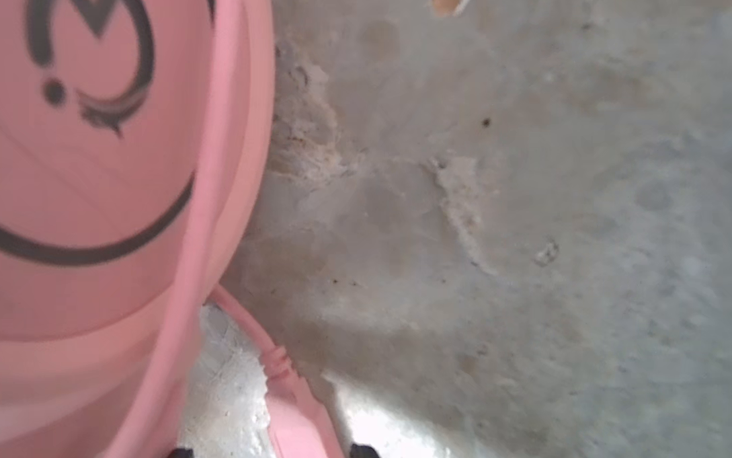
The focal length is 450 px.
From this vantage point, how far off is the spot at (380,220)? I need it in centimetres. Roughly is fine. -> 11 cm
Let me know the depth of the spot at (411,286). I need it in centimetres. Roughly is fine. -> 11 cm
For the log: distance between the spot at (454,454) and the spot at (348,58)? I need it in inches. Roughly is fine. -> 3 in
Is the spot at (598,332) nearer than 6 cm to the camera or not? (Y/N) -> N
